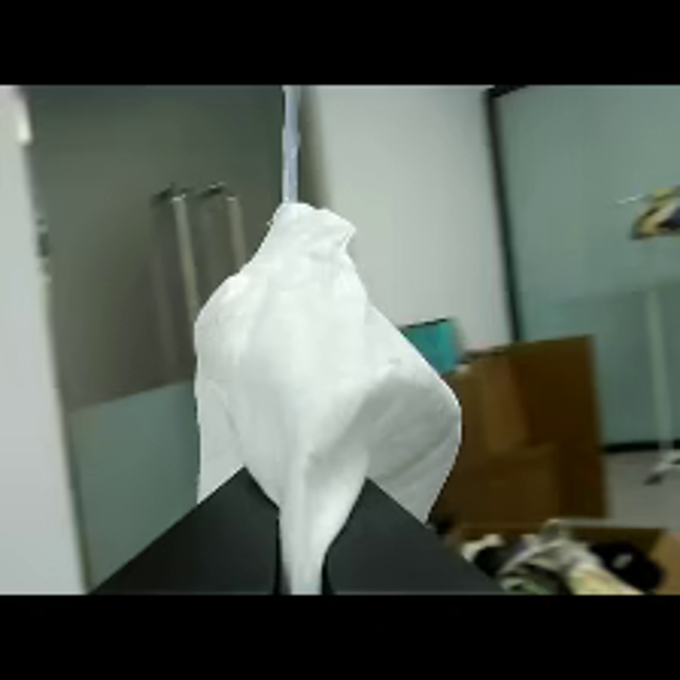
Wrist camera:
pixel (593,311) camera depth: 370 centimeters.
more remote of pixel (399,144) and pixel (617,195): Pixel (617,195).
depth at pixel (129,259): 207 centimeters.
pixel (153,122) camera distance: 211 centimeters.
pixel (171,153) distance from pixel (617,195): 242 centimeters.
